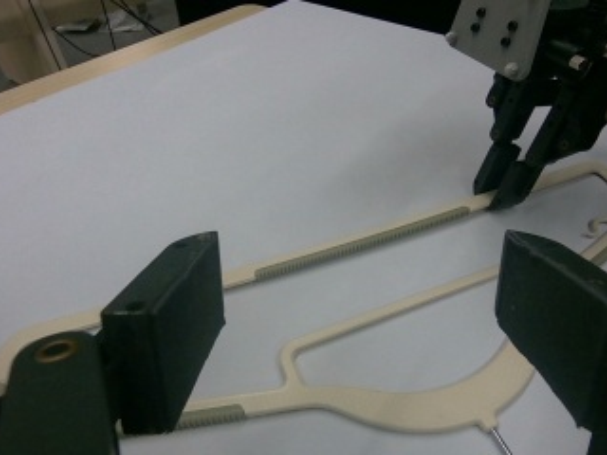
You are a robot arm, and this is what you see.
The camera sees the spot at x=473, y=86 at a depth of 42.3 cm.
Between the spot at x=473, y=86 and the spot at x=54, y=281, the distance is 41.1 cm.
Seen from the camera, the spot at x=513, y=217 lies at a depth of 28.0 cm.
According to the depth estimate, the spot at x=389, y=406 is 19.1 cm from the camera.
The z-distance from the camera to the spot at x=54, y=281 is 25.1 cm.
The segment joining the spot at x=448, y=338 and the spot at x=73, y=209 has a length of 26.2 cm.
